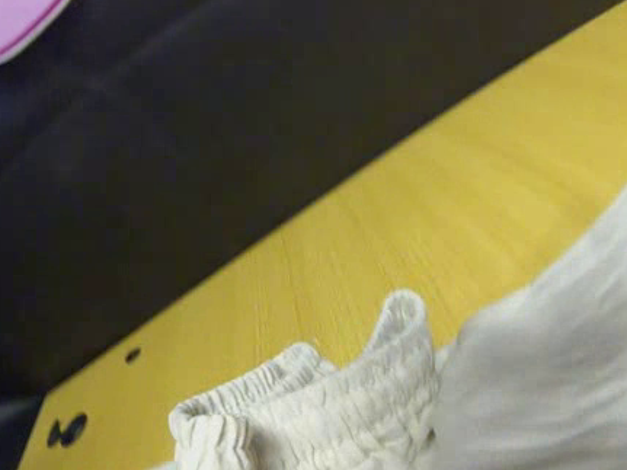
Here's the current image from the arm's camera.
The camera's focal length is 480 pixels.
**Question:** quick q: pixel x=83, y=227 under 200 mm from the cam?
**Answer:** nope

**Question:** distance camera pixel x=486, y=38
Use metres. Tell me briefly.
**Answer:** The camera is separated from pixel x=486, y=38 by 0.442 m.

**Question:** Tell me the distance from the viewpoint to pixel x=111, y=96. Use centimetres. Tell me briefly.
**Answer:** In camera coordinates, pixel x=111, y=96 has a depth of 40.8 cm.

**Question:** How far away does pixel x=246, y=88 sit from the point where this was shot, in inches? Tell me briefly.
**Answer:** Seen from the camera, pixel x=246, y=88 lies at a depth of 17.4 in.

